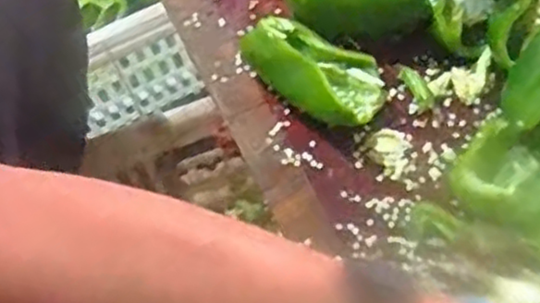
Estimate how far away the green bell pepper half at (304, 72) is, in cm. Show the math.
Edge pixels: (239, 40), (382, 106)
Real span: about 10.8 cm
Span in pixels = sqrt((382 - 239)^2 + (106 - 40)^2) = 157 px
Focal length: about 710 px
Depth = focal length * real span / span in pixels = 710 * 10.8 / 157 = 48.8 cm
